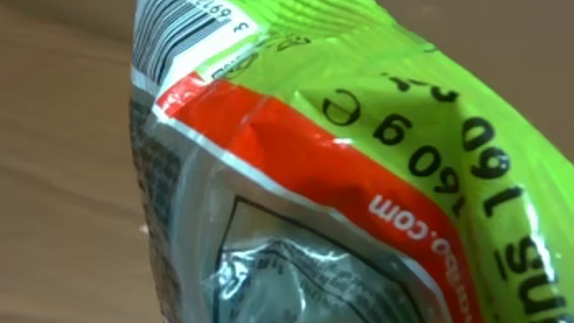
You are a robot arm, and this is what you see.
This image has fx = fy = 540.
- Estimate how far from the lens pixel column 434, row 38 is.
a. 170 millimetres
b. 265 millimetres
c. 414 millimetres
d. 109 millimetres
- c.
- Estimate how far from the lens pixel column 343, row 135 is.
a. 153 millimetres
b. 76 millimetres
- b.
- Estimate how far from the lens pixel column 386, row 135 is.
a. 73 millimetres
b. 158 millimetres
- a.
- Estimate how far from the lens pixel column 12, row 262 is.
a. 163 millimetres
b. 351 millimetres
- b.
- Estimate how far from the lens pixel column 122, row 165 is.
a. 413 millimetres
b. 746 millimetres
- a.
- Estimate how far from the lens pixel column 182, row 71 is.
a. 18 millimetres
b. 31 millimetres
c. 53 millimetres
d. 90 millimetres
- d.
